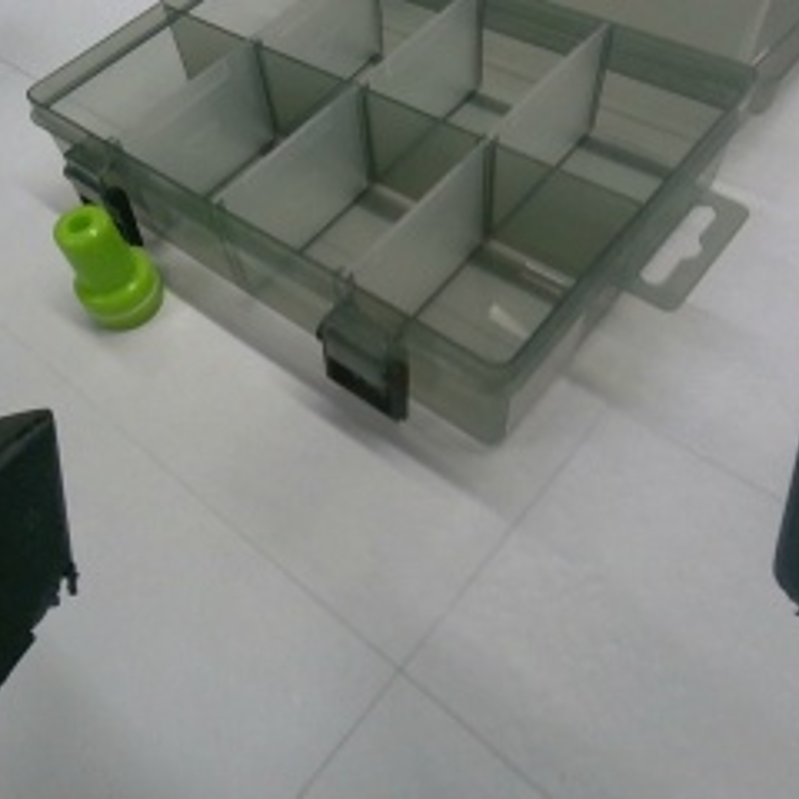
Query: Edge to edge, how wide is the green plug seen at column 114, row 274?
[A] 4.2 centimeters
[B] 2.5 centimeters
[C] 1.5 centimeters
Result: [B] 2.5 centimeters
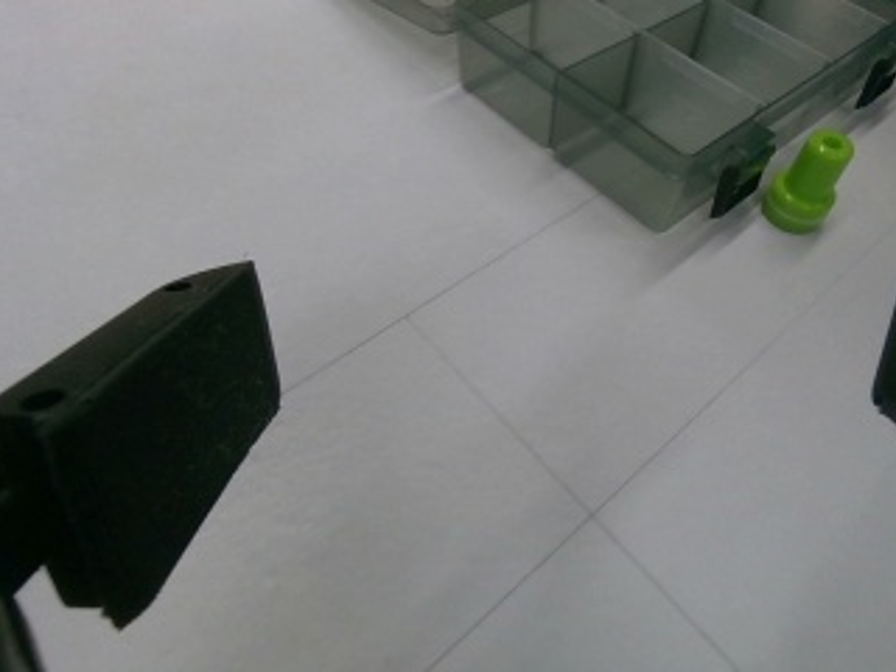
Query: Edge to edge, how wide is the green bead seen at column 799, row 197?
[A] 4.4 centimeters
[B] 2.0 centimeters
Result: [B] 2.0 centimeters
